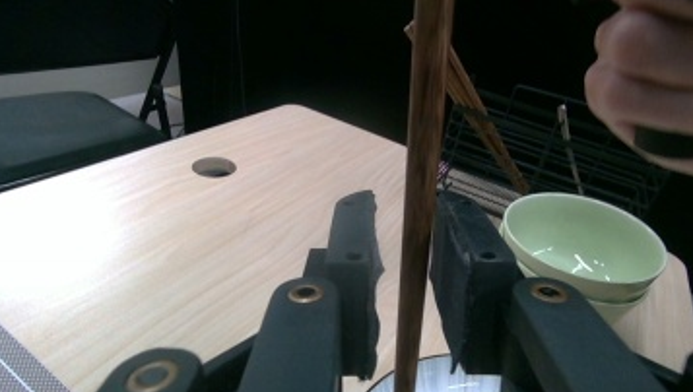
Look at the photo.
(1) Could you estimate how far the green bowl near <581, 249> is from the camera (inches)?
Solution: 14.8 in
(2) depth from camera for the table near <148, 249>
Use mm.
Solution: 365 mm
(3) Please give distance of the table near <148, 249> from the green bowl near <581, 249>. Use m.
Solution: 0.384 m
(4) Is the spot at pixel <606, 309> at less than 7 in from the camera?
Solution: no
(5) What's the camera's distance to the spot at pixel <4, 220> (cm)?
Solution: 36.9 cm
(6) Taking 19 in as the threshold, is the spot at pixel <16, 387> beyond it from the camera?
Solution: no
